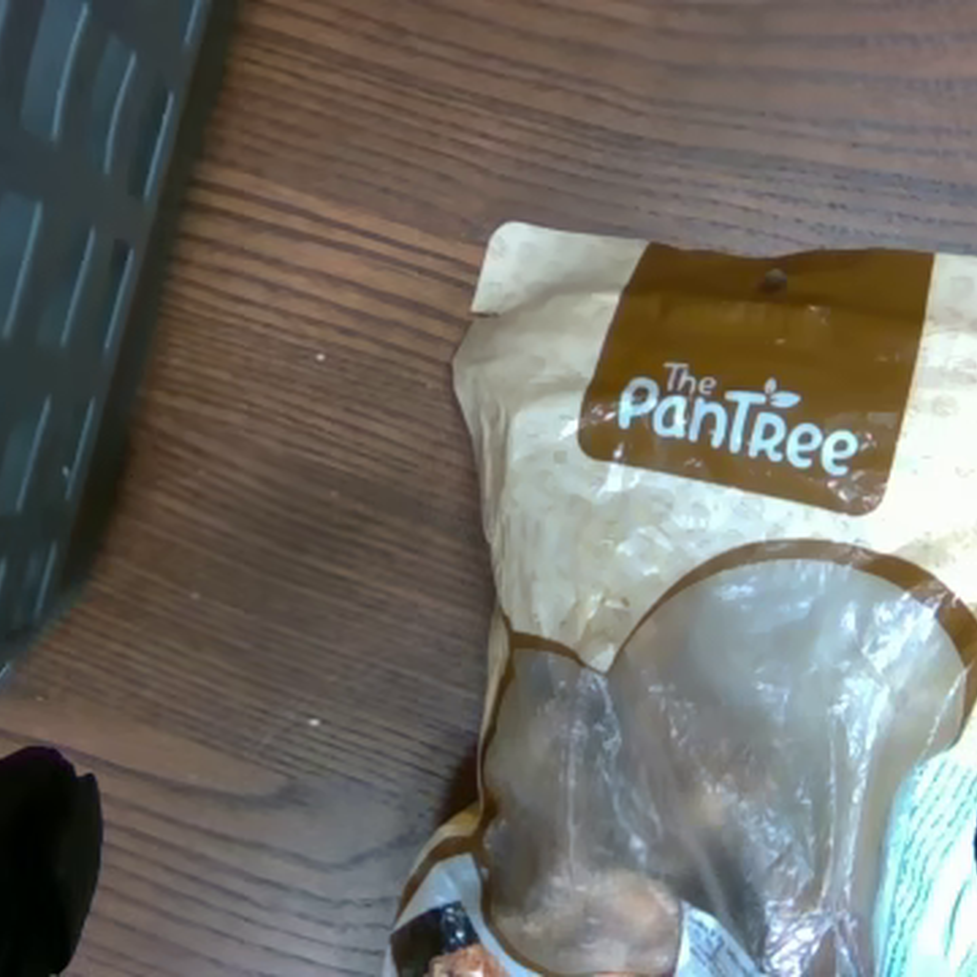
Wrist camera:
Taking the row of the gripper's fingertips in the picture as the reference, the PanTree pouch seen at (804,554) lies above it.
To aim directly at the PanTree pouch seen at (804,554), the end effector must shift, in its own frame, down.
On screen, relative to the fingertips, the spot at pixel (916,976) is lower.
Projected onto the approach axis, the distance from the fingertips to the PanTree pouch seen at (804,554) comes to 98 millimetres.
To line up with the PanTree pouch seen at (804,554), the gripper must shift right.
